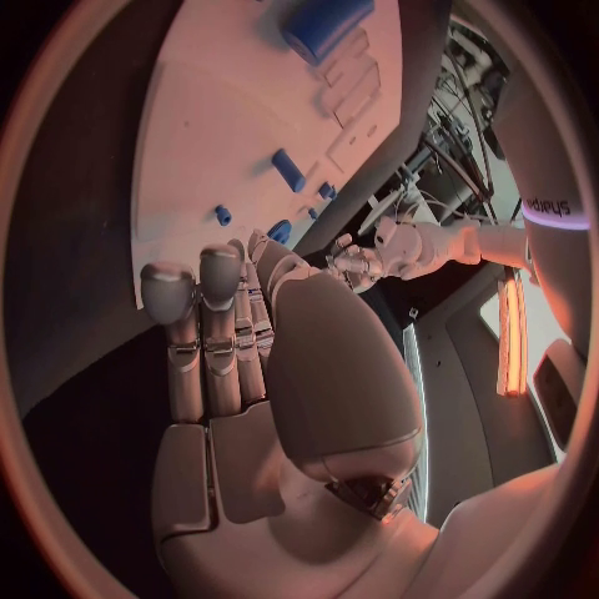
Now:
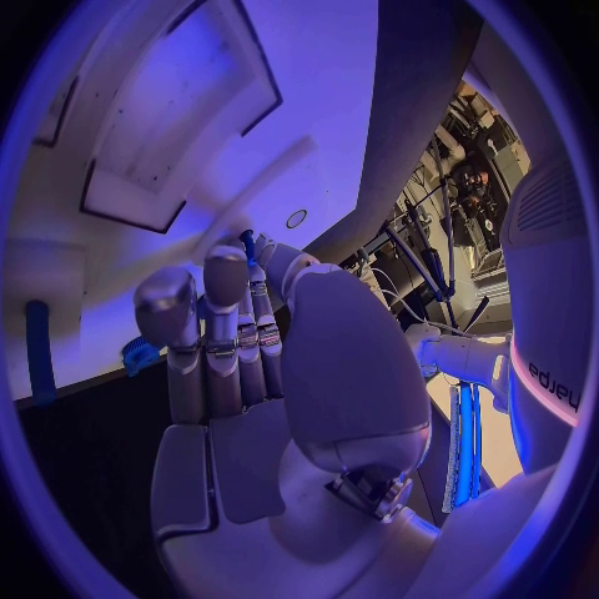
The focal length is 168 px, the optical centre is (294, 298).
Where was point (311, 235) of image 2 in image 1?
[375, 144]
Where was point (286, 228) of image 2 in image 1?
[366, 137]
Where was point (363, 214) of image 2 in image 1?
[404, 127]
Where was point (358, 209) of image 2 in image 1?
[401, 123]
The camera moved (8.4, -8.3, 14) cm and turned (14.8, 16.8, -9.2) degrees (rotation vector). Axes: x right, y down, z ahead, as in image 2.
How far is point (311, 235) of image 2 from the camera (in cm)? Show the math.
Same point in image 1: (375, 144)
Lens distortion: too large to triangulate
Estimated depth: about 22.3 cm
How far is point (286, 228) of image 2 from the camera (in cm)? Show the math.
Same point in image 1: (366, 137)
Lens distortion: too large to triangulate
Estimated depth: about 16.1 cm
